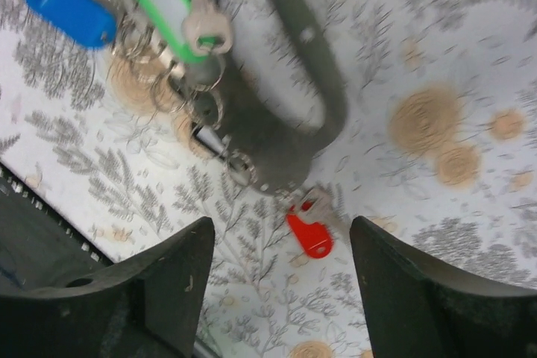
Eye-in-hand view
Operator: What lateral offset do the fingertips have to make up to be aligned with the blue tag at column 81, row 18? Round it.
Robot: The left/right displacement of the blue tag at column 81, row 18 relative to the tool tip is 10 cm to the left.
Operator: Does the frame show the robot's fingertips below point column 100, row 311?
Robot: No.
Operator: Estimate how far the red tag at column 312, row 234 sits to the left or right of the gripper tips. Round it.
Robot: Centering the tool tip on the red tag at column 312, row 234 calls for a sideways translation of 2 cm to the right.
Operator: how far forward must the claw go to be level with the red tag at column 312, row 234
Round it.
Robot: The remaining forward travel before the fingers are even with the red tag at column 312, row 234 is 4 cm.
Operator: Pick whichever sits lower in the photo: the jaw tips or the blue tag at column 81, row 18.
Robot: In the photo, the jaw tips appear lower than the blue tag at column 81, row 18.
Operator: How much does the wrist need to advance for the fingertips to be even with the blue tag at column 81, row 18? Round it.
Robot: The approach-axis offset between the TCP and the blue tag at column 81, row 18 is 9 cm.
